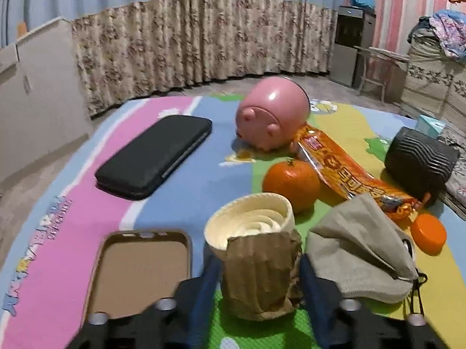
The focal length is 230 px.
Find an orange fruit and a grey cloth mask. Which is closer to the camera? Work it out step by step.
Orange fruit: at (291, 185), depth ~ 17.3 cm
Grey cloth mask: at (363, 254), depth ~ 14.5 cm
Depths: 14.5 < 17.3
Closer to the camera: grey cloth mask
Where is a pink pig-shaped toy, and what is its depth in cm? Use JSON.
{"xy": [274, 117], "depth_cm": 22.5}
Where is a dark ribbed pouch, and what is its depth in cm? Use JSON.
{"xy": [421, 160], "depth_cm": 18.8}
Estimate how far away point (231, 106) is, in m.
0.35
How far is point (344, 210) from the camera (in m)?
0.16
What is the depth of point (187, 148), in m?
0.24
